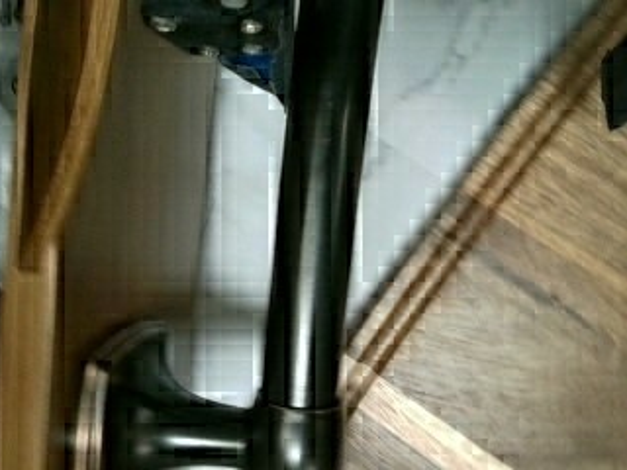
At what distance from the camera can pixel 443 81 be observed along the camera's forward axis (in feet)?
0.744

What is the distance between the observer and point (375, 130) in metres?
0.232

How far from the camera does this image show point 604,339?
210 millimetres

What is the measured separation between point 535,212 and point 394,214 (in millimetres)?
51

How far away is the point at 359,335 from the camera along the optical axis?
0.725 ft

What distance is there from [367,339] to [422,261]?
35 millimetres

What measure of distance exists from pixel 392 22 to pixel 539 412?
6.04 inches

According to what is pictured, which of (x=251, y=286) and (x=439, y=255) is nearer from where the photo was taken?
(x=439, y=255)

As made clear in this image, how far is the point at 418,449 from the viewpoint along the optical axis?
0.221m

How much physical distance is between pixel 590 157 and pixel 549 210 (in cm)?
2.3

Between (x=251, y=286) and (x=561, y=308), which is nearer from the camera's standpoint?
(x=561, y=308)

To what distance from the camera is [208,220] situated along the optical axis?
0.243m

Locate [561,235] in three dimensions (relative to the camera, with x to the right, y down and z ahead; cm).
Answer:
(8.7, 0.0, 21.0)

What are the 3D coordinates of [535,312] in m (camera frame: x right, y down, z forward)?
(0.079, 0.027, 0.213)

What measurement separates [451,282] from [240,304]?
0.084 meters

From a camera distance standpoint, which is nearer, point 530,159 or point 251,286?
point 530,159

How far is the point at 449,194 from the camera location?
0.225 meters

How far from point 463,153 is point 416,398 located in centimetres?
9.3

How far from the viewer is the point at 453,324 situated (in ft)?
0.711

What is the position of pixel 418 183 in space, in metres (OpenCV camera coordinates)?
(0.040, -0.020, 0.230)

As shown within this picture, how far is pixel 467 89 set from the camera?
0.225 meters
